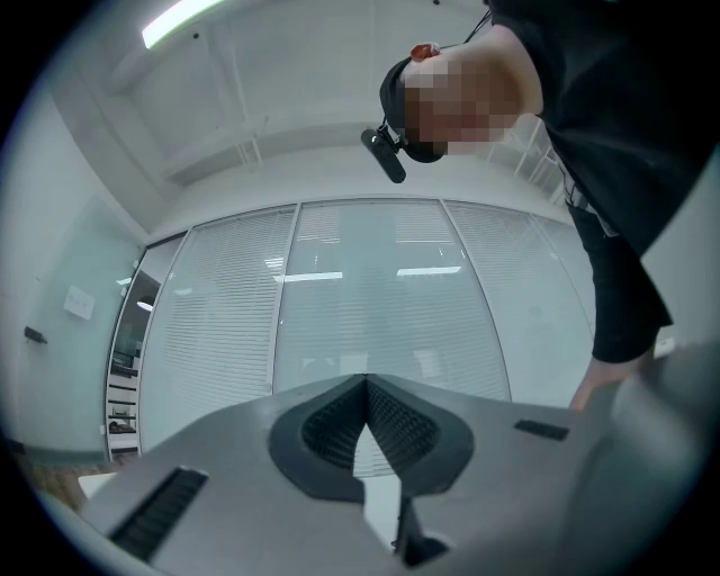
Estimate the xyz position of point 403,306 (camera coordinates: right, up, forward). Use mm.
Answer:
(202, -92, 784)

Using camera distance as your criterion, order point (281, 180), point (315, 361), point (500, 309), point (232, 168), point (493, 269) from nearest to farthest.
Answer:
point (315, 361) → point (500, 309) → point (493, 269) → point (281, 180) → point (232, 168)

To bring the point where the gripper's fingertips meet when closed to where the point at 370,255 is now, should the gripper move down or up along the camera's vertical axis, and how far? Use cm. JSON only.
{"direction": "up", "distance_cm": 22.5}

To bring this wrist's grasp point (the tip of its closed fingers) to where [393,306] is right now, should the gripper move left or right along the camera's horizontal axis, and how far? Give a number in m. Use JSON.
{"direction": "right", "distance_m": 0.146}

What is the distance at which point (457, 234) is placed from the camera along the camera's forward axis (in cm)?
99.5

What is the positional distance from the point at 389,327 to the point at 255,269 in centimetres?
80.8

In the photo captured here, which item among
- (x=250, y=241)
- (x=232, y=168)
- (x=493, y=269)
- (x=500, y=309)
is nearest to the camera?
(x=500, y=309)

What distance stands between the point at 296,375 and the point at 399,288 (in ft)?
2.040

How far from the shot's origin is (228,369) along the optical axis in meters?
0.634

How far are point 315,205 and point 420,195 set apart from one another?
78.7cm

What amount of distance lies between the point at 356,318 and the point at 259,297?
52.0cm

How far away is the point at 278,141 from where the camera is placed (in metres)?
1.447

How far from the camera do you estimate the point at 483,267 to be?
88.2 cm

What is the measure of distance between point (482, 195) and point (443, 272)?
1.067 m

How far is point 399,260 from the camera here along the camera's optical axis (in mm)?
902

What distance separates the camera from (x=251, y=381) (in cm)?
61.7

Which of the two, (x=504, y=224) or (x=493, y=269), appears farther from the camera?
(x=504, y=224)

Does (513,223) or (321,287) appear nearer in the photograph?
(321,287)

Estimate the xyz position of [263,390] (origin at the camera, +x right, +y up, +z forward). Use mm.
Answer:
(-413, -445, 602)

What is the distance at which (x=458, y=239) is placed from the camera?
97.8 cm

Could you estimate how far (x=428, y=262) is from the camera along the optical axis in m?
0.895

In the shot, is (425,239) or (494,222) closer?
(425,239)

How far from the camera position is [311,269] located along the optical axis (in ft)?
2.908

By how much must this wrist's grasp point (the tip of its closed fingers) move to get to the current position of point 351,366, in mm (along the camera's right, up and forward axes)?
(-46, -278, 561)

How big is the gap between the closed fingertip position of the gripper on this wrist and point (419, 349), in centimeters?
66.9

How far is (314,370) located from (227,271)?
0.801 meters

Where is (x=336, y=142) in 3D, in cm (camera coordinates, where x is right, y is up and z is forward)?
(-26.7, 164.3, 156.8)
